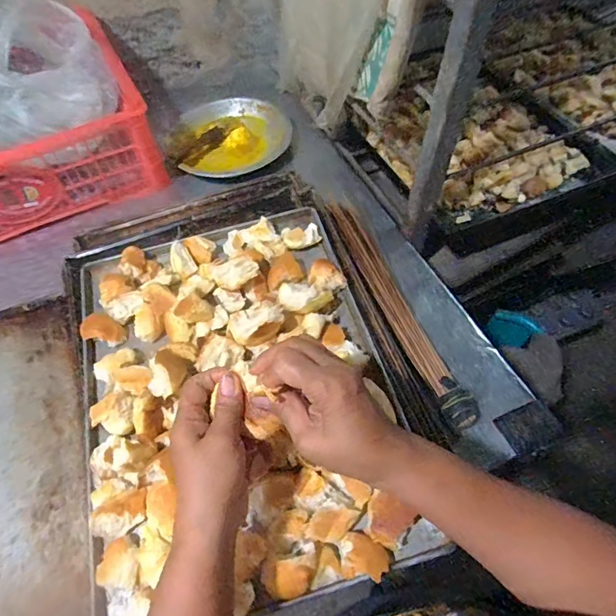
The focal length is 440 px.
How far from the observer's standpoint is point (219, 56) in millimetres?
915

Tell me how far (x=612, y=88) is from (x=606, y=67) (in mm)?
62

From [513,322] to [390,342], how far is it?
21.65 inches

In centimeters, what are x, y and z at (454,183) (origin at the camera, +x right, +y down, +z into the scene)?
(23.7, -20.1, 73.0)

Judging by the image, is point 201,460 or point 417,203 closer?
point 201,460

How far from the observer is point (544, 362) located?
0.93m

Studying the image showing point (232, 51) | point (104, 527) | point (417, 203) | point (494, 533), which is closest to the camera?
point (494, 533)

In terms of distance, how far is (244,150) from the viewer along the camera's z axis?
2.603ft

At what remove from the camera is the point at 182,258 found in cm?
55.6

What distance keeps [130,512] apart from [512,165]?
760 mm

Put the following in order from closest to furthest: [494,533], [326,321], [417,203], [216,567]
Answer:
1. [216,567]
2. [494,533]
3. [326,321]
4. [417,203]

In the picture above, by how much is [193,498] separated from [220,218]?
416 mm

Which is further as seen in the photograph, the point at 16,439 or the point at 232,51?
the point at 232,51

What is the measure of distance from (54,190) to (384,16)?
1.702 ft

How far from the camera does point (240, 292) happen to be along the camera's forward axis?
1.783 feet

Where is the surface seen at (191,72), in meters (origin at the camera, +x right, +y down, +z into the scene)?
(-0.238, -0.479, 0.925)

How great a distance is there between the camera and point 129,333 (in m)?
0.53

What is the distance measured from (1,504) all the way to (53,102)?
0.54m

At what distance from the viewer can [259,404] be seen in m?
0.34

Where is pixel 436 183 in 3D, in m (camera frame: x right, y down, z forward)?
(0.174, -0.168, 0.610)

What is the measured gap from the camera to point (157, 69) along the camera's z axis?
90.5 centimetres

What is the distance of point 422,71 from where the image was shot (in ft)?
1.74

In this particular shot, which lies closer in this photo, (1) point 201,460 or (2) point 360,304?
(1) point 201,460
